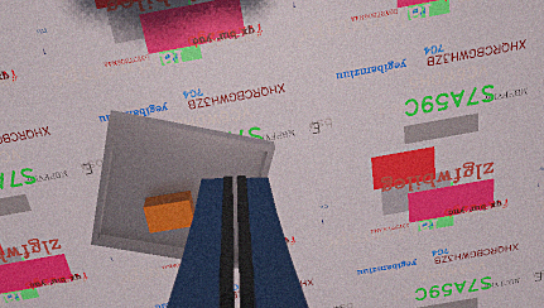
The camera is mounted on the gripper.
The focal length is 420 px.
[request] distance the block at column 169, row 211 and the tray at column 165, row 169
Report lengths in mm.
[reply] 37 mm
[request] So how far away from us is the block at column 169, row 211 in this picture? Report lengths in mm.
[reply] 375 mm
[request] Can you tell how far the point at column 354, row 296 is from the camera? Report lengths in mm.
[reply] 468 mm
[request] Is the tray at column 165, row 169 more distant from the camera than 200 mm? Reply YES or NO.
[reply] YES
[request] what is distance of the point at column 513, row 290 to the camera
Report lengths in mm.
[reply] 489 mm
[request] Measure the point at column 255, row 106 to the point at column 341, row 158, straight line. Report lengths in mm.
[reply] 96 mm
[request] How far is it from the point at column 354, row 296 over to the point at column 513, row 290? Report lengths in mm.
[reply] 170 mm
